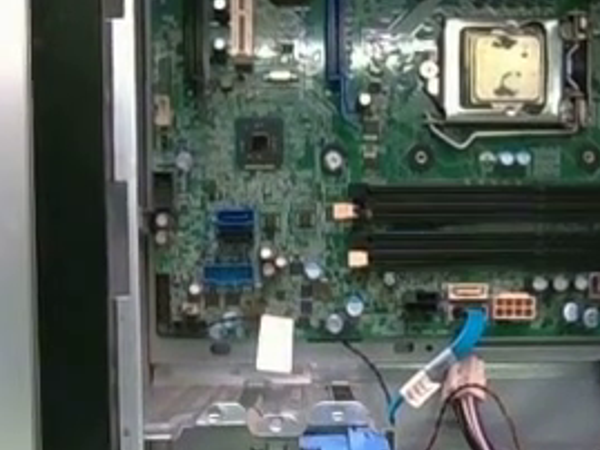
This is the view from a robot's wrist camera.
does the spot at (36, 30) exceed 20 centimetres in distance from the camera yes
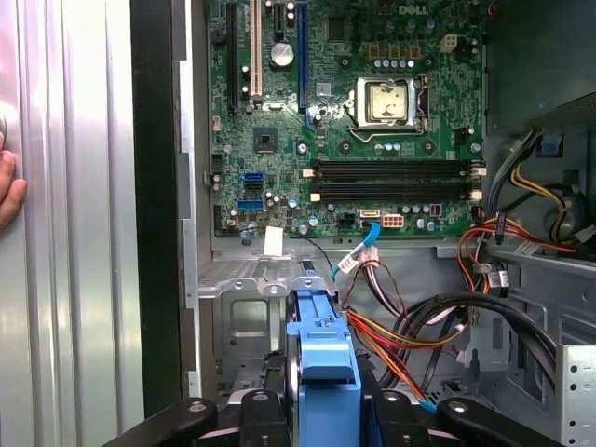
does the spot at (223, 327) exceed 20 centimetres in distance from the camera yes
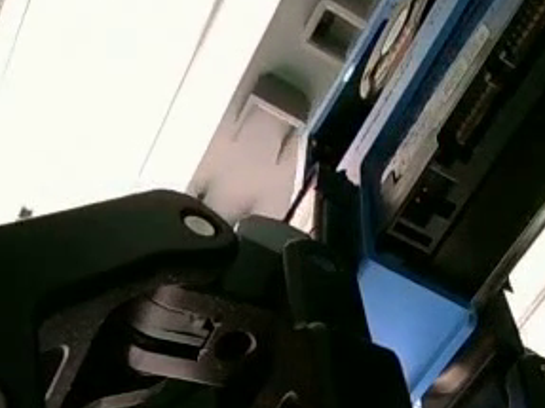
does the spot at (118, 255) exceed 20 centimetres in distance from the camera no
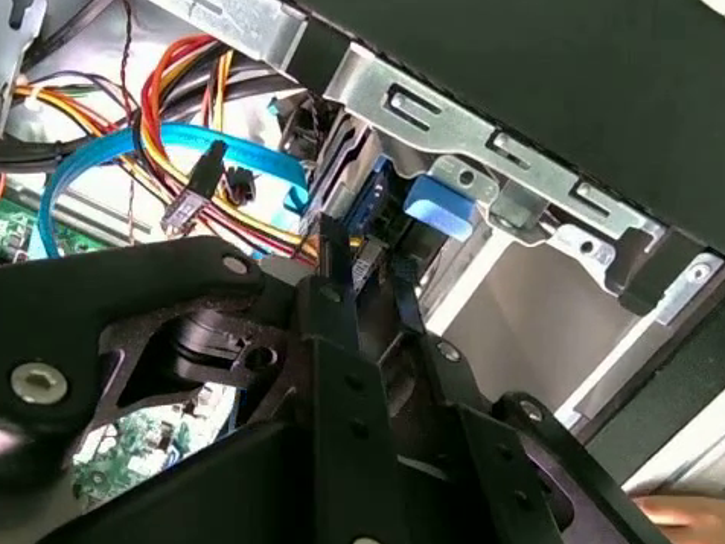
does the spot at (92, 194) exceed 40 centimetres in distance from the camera no
